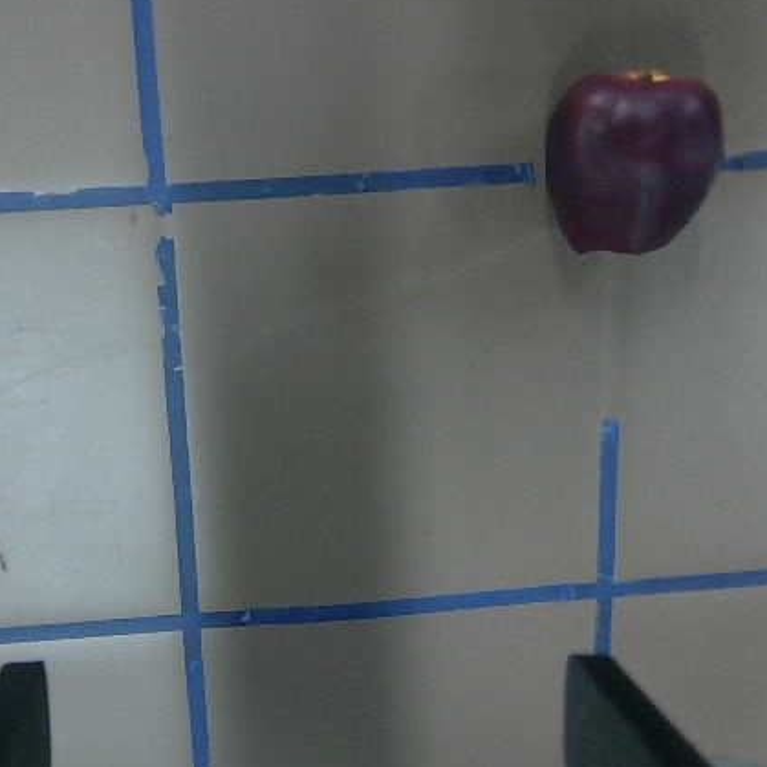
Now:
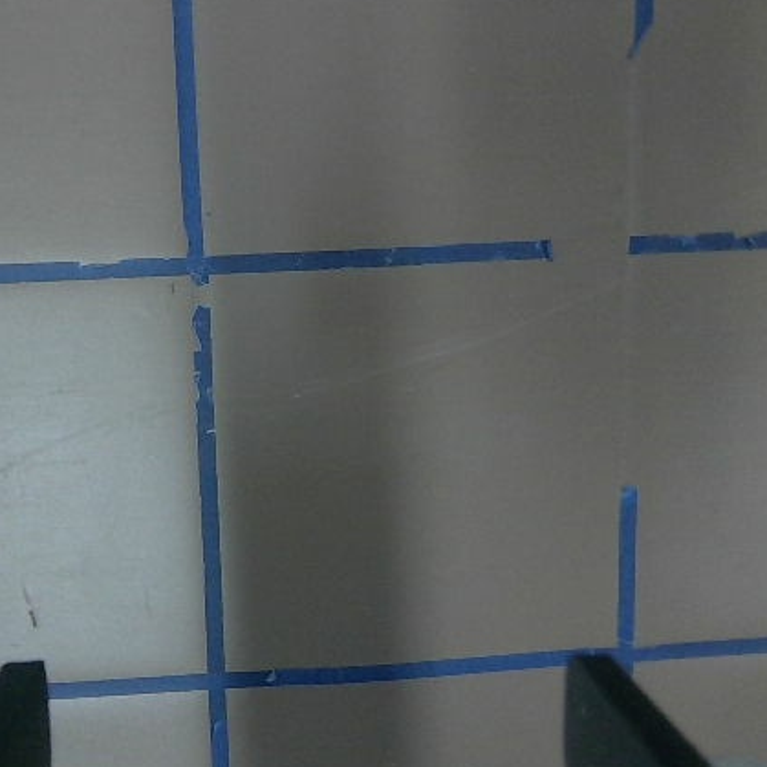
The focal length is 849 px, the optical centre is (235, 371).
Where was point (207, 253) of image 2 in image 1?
[169, 181]
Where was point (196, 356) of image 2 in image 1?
[161, 290]
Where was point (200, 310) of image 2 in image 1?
[163, 241]
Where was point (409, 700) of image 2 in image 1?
[386, 638]
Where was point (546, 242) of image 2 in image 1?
[527, 165]
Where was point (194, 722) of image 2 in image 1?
[169, 663]
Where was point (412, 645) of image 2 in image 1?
[389, 583]
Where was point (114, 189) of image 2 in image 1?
[69, 113]
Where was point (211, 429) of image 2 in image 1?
[178, 366]
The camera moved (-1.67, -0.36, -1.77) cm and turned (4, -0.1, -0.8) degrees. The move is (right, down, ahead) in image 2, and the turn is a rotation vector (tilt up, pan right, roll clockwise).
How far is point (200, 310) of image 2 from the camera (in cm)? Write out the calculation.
In image 1: (163, 241)
Lens distortion: small
With the camera's turn undone = (163, 241) rotated by (-4, 0.1, 0.8) degrees = (166, 300)
Disparity in x = 166 - 200 = -34 px
Pixels from centre = 166 - 235 = -69 px
Depth = (focal length · move right - pixels from centre · move ahead) / disparity = (849 · (-1.67) - (-69) · (-1.77)) / (-34) = (-1417.83 - 122.13) / (-34) = -1539.96 / (-34) = 45.3 cm
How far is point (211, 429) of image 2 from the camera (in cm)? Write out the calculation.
In image 1: (178, 366)
Lens distortion: small
With the camera's turn undone = (178, 366) rotated by (-4, 0.1, 0.8) degrees = (179, 425)
Disparity in x = 179 - 211 = -32 px
Pixels from centre = 179 - 235 = -56 px
Depth = (focal length · move right - pixels from centre · move ahead) / disparity = (849 · (-1.67) - (-56) · (-1.77)) / (-32) = (-1417.83 - 99.12) / (-32) = -1516.95 / (-32) = 47.4 cm
